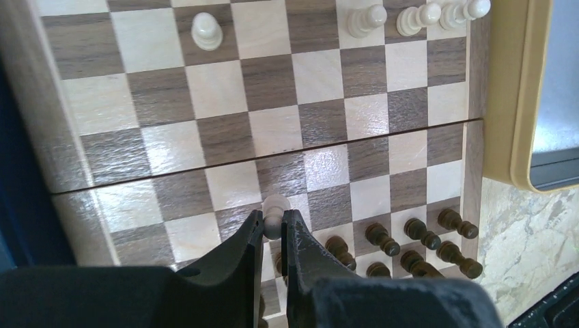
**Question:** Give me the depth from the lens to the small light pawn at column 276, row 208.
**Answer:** 0.153 m.

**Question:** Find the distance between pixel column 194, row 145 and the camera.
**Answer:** 0.173 m.

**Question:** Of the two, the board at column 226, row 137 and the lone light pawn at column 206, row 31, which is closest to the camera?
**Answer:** The lone light pawn.

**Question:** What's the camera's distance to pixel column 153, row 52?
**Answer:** 0.156 m.

